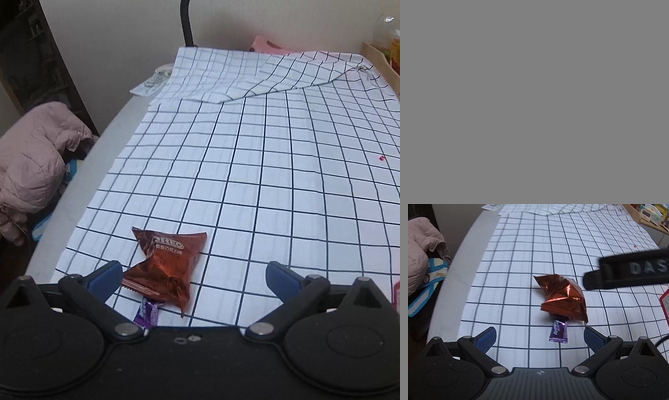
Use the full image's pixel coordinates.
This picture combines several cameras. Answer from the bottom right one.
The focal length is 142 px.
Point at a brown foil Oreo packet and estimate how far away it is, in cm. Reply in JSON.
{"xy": [563, 298], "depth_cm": 20.4}
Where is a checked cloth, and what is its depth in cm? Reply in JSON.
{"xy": [541, 247], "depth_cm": 35.3}
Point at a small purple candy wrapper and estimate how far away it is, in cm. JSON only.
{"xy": [558, 331], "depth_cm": 21.9}
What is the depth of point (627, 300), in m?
0.273
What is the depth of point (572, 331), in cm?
22.7
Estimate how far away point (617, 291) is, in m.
0.287
